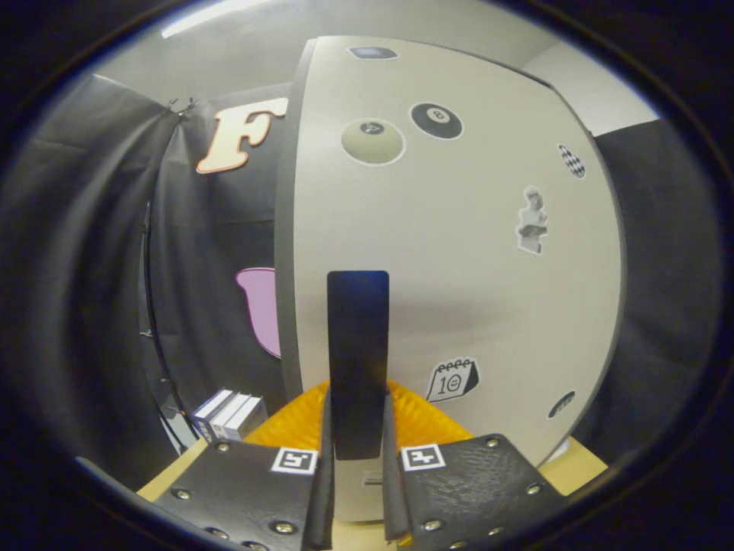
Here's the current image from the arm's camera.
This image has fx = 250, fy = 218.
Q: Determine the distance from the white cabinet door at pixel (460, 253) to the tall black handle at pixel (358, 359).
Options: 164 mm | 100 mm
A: 100 mm
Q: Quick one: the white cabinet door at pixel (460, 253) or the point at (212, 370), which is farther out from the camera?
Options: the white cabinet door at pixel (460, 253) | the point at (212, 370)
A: the point at (212, 370)
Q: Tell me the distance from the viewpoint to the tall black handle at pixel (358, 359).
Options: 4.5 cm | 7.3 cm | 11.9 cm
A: 11.9 cm
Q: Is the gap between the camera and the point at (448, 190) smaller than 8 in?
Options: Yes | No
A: Yes
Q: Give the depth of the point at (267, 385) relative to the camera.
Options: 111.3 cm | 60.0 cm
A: 60.0 cm
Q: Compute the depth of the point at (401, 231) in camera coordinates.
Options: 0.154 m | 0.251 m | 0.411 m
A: 0.154 m
